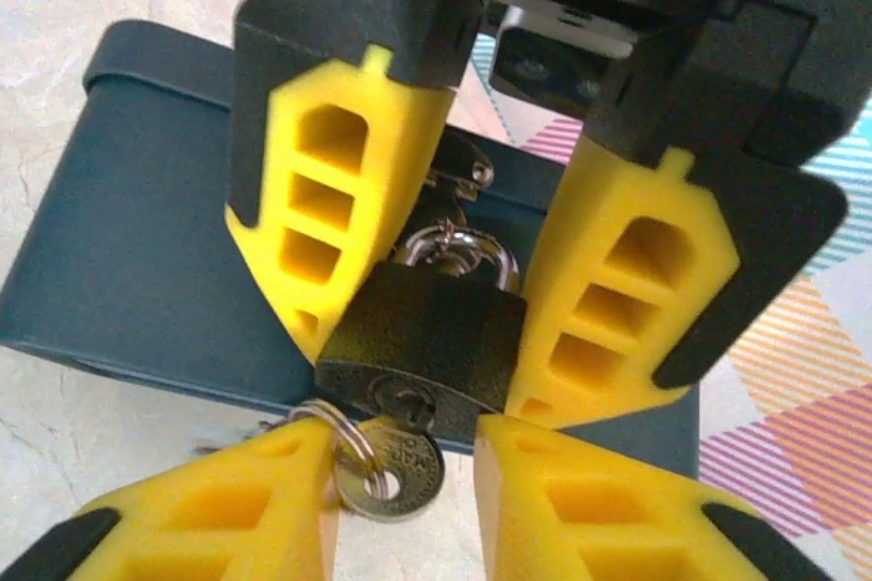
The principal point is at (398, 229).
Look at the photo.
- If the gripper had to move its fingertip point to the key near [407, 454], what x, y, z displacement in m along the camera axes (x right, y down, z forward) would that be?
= 0.000, 0.002, 0.001
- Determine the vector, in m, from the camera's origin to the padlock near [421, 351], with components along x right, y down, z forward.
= 0.004, 0.020, 0.093
